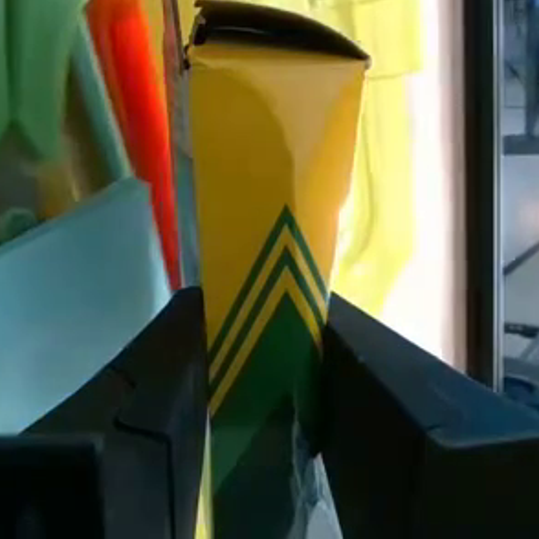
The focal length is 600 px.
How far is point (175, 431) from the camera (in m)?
0.062
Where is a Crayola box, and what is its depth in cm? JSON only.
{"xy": [275, 68], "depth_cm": 7.6}
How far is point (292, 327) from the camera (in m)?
0.082
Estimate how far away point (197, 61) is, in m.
0.077
